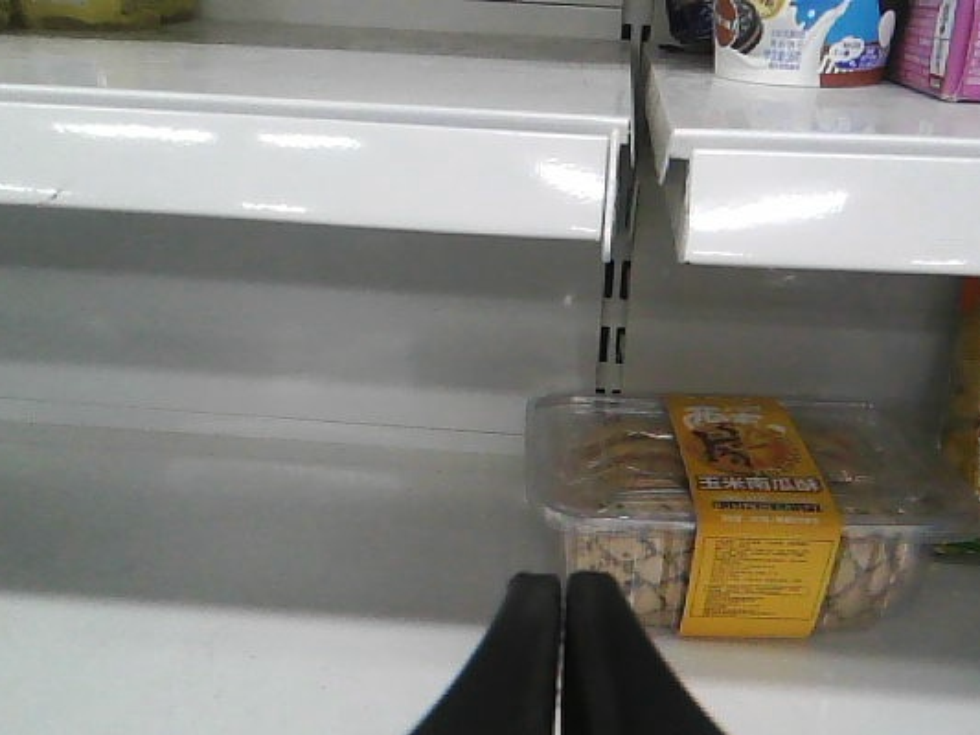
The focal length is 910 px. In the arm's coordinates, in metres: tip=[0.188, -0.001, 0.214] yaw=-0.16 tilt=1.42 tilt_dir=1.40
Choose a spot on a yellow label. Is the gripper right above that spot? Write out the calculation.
Yellow label: pixel (751, 515)
Going straight down, the gripper lands: below the image
Error right in the image ≈ 0.107 m
Error up in the image ≈ 0.279 m
Image right, in the arm's axes = (cos(yaw), sin(yaw)) = (cos(-0.16), sin(-0.16)) = (0.987, -0.159)
Image up, in the arm's axes = (-sin(yaw), cos(yaw)) = (0.159, 0.987)
Move = error right · image right + error up · image up = 0.107 · (0.987, -0.159) + 0.279 · (0.159, 0.987) = (0.150, 0.258) m
Goal = tip + move = (0.188, -0.001) + (0.150, 0.258) = (0.338, 0.257) m
Length of the move = √(0.150² + 0.258²) = 0.298 m
Lined up (within 0.02 m)? 0.298 ≥ 0.02, so no
